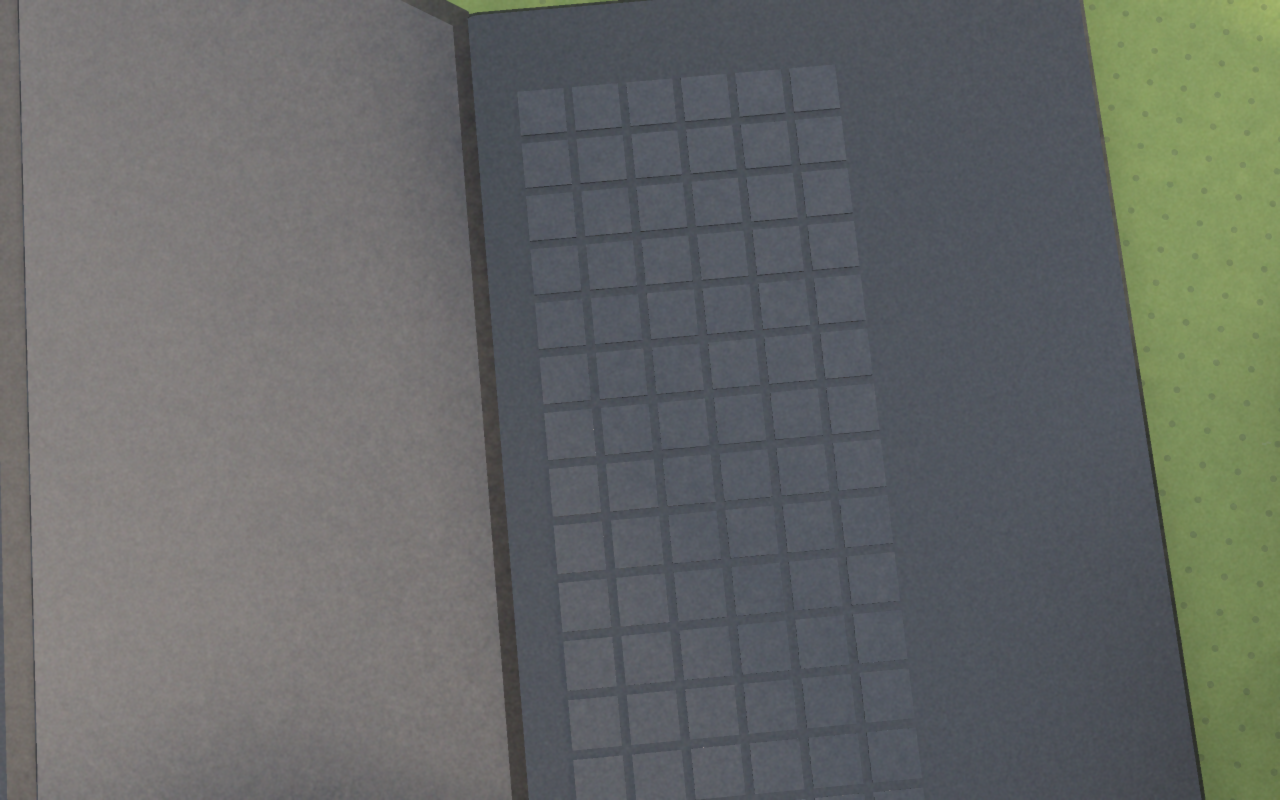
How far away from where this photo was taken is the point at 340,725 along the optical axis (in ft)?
1.578

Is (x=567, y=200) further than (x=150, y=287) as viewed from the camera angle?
Yes

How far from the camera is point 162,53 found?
18.48 inches

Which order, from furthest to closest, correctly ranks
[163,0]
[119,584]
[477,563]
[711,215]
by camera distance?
[711,215], [477,563], [163,0], [119,584]

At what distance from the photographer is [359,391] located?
0.515 metres

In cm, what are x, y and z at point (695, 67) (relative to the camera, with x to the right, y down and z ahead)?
(1.9, -11.6, 59.9)

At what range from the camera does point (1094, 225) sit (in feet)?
1.931

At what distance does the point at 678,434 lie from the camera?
57.3 cm

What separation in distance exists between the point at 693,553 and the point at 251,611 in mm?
161

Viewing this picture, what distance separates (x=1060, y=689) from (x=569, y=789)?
16.2 centimetres

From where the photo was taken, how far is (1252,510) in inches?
22.90

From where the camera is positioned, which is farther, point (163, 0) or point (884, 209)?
point (884, 209)

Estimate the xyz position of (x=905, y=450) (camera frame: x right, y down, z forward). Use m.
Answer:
(0.089, 0.017, 0.573)

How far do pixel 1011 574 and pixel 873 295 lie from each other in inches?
4.09

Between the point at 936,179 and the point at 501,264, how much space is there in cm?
15.2

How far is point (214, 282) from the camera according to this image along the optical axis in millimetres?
470

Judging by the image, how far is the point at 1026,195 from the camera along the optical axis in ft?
1.938
